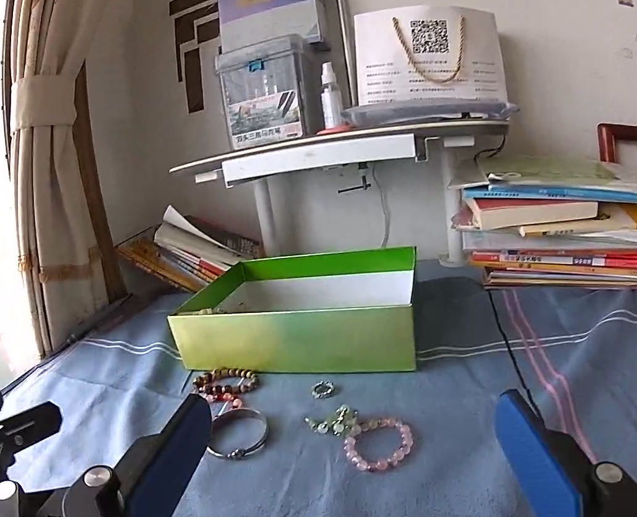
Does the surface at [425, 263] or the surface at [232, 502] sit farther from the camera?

The surface at [425, 263] lies farther out.

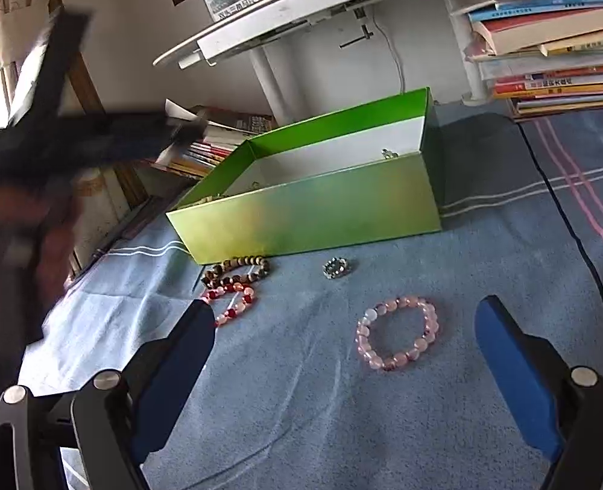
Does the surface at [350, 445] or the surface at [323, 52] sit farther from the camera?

The surface at [323, 52] lies farther out.

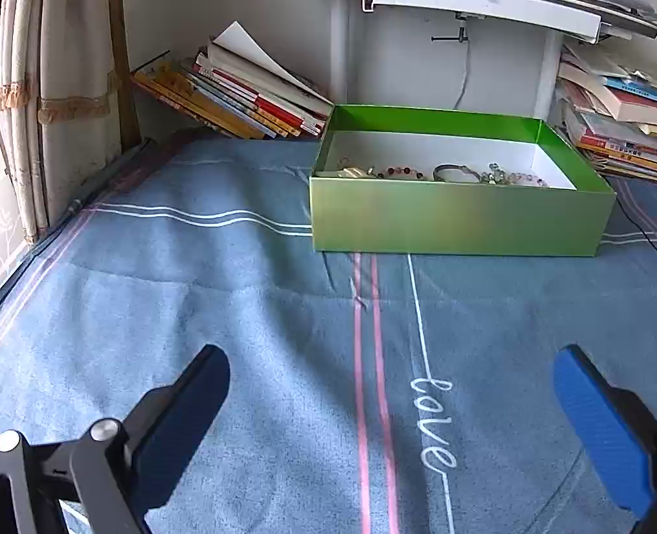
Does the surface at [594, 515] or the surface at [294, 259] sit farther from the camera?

The surface at [294, 259] lies farther out.

